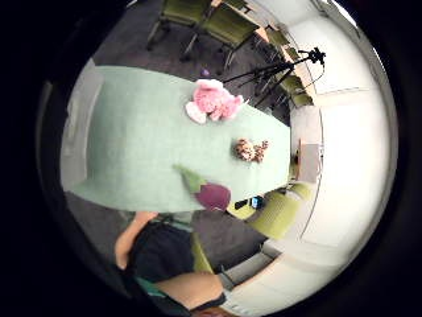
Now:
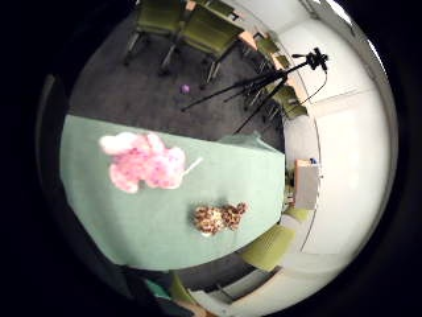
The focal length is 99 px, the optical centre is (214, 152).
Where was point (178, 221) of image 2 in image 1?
[225, 148]
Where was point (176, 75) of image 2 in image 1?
[195, 61]
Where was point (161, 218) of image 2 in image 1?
[216, 144]
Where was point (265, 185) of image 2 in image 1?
[275, 146]
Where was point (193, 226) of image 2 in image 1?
[234, 154]
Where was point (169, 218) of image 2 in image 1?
[221, 145]
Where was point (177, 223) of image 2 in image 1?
[225, 150]
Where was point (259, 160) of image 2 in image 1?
[271, 125]
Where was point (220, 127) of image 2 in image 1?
hidden
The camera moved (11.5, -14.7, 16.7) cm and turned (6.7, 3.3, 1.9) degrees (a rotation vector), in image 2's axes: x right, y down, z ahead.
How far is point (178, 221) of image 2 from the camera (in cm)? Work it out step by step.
Match in image 1: (225, 148)
Lens distortion: too large to triangulate
Depth by eye ≈ 21.4 cm
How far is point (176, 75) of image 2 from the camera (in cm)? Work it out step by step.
Match in image 1: (195, 61)
Lens distortion: too large to triangulate
Depth by eye ≈ 95.4 cm
